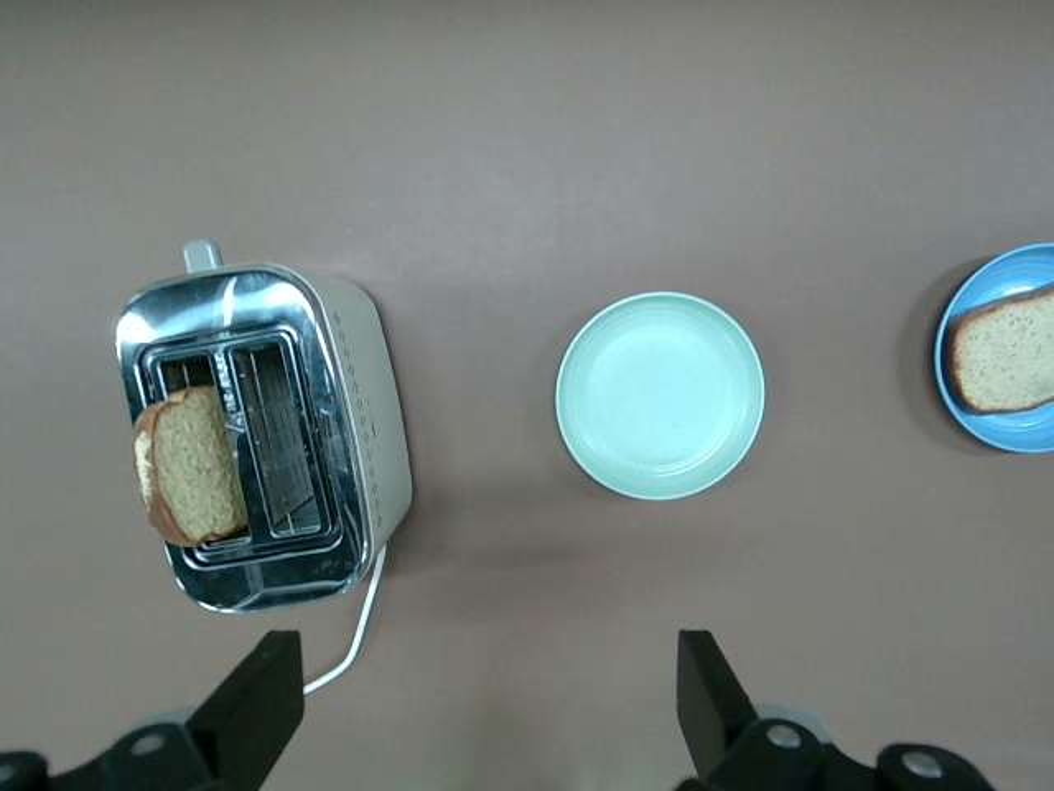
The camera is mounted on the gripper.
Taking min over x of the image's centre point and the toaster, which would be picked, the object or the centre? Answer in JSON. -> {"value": "the object"}
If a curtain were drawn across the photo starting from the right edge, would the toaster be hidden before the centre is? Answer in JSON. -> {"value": "no"}
